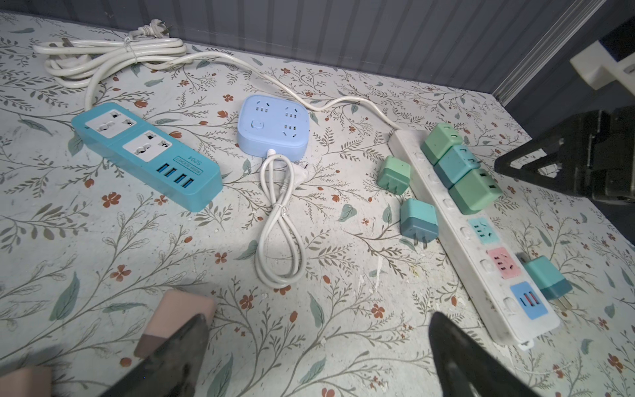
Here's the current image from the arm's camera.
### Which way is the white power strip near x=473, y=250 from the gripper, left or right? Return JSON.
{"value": "right"}

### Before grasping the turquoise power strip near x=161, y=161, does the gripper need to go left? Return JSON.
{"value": true}

